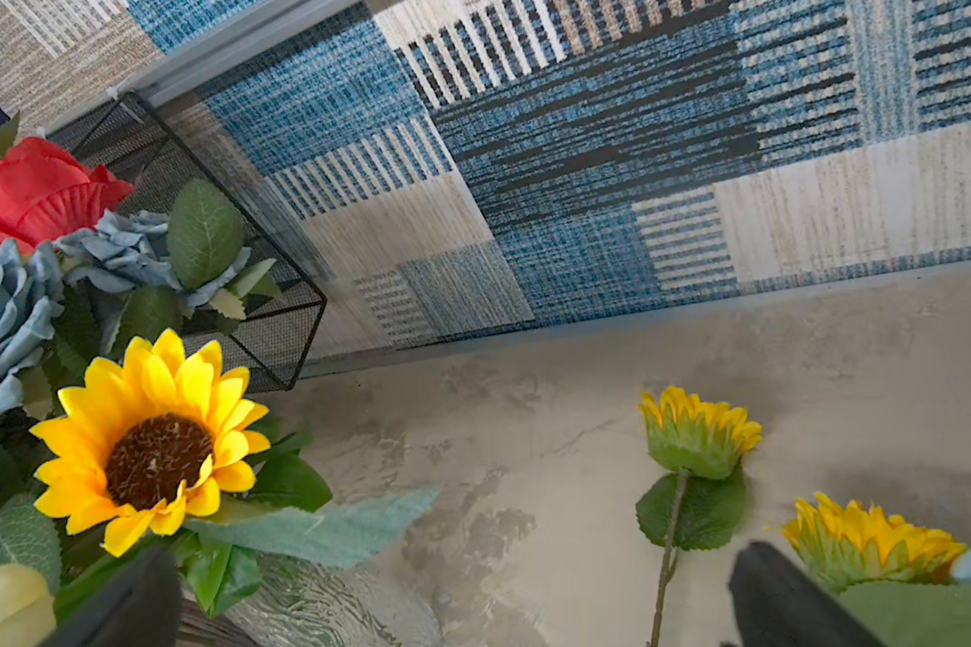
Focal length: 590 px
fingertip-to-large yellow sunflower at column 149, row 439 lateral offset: Left: 0.117m.
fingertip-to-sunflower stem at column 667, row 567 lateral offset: Right: 0.139m.
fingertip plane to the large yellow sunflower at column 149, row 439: 0.104m.
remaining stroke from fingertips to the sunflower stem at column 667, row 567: 0.204m.
